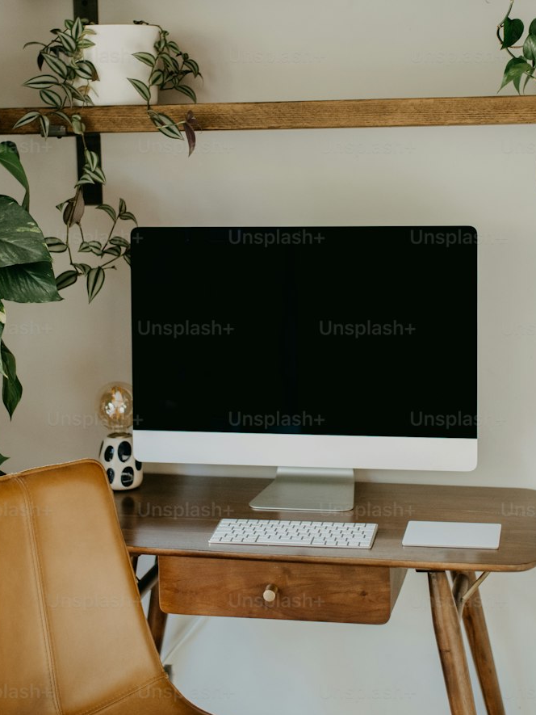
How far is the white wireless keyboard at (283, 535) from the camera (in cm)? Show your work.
Opposite edges: (213, 531), (376, 536)
Physical size ≈ 29.2 cm
Apparent size = √((376 − 213)² + (536 − 531)²) = 163 px
Focal length ≈ 1060 px
Depth = focal length × physical size ÷ apparent size = 1060 × 29.2 ÷ 163 = 189.9 cm
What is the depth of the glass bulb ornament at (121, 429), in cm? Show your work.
Opposite edges: (110, 385), (125, 490)
Physical size ≈ 22.9 cm
Apparent size = √((125 − 110)² + (490 − 385)²) = 106 px
Depth = focal length × physical size ÷ apparent size = 1060 × 22.9 ÷ 106 = 229.0 cm
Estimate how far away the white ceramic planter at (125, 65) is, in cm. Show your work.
Opposite edges: (121, 24), (121, 105)
Physical size ≈ 16.5 cm
Apparent size = 105 − 24 = 81 px
Depth = focal length × physical size ÷ apparent size = 1060 × 16.5 ÷ 81 = 215.9 cm
